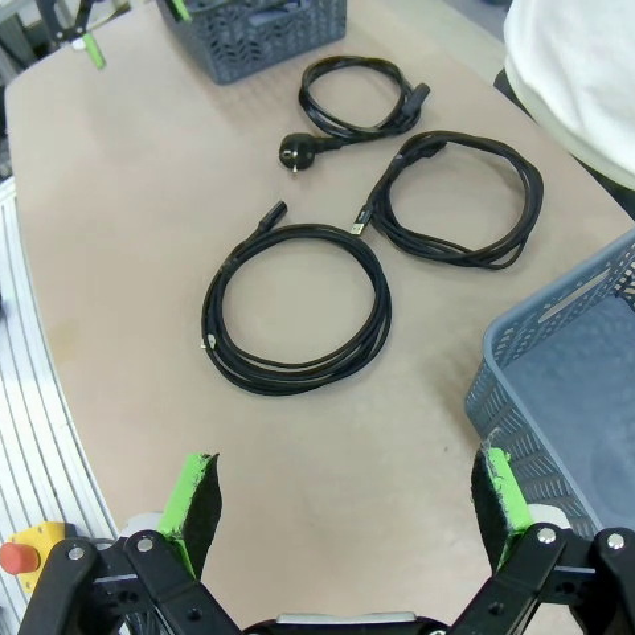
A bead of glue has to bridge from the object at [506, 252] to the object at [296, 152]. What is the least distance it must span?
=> 0.024 meters
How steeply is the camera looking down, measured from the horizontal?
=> 65°
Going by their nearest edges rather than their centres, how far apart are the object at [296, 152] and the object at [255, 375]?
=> 0.048 meters
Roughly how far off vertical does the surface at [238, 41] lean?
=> 0°
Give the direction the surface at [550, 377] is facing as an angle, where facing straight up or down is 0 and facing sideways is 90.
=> 0°
